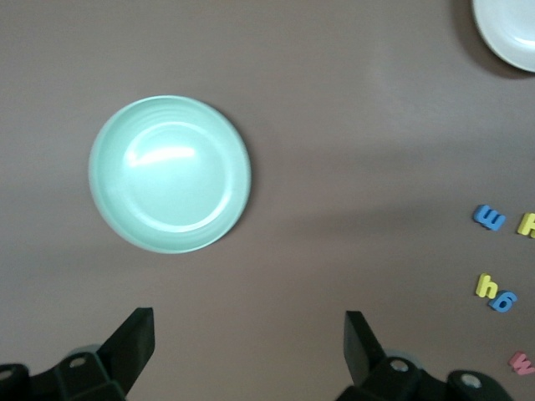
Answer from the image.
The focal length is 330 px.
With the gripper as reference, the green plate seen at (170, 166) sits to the left.
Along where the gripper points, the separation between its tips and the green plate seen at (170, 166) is 27 centimeters.
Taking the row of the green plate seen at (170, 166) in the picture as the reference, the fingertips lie below it.
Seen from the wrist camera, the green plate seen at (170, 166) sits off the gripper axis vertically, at 9 centimeters up.
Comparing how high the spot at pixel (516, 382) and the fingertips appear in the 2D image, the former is lower.
